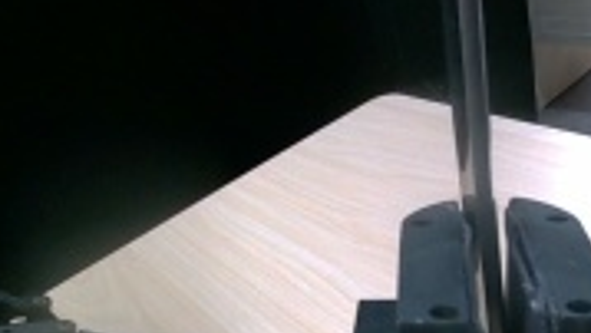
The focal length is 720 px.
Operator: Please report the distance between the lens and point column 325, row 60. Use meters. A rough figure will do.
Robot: 1.7
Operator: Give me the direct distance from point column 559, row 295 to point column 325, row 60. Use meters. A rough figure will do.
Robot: 1.6
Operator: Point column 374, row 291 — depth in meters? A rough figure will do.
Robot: 0.5
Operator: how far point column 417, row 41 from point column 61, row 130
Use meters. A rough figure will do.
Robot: 0.8
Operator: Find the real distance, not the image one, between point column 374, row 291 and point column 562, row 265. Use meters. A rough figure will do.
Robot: 0.4
